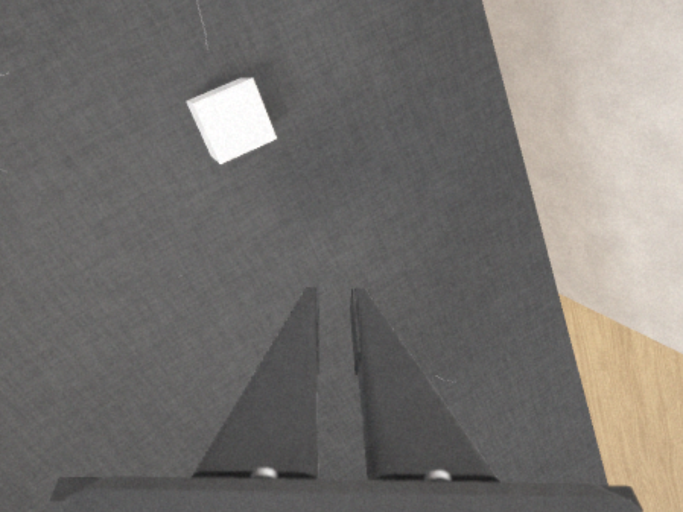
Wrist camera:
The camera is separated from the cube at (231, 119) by 22.8 cm.
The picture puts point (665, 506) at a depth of 186.5 cm.
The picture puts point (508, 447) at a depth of 42.4 cm.
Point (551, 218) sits 95.7 cm from the camera.
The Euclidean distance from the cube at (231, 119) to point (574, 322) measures 135.3 cm.
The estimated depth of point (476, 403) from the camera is 39.4 cm.
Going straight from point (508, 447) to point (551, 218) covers 63.0 cm.
